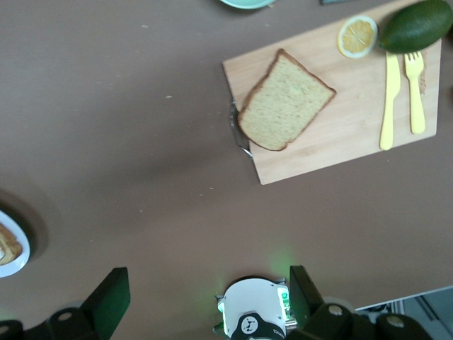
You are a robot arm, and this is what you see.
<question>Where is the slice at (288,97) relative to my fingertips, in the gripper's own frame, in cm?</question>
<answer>You'd move 11.0cm right, 14.5cm up and 29.1cm forward.</answer>
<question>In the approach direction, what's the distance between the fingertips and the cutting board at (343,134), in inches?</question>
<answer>That'd be 13.2in.</answer>
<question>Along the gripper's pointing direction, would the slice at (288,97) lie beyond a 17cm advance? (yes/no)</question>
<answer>yes</answer>
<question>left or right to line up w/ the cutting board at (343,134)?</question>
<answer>Right!</answer>
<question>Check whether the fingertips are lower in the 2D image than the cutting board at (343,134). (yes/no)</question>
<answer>Yes.</answer>
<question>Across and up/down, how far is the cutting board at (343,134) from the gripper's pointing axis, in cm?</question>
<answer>Shift 22.1cm right and 8.7cm up.</answer>
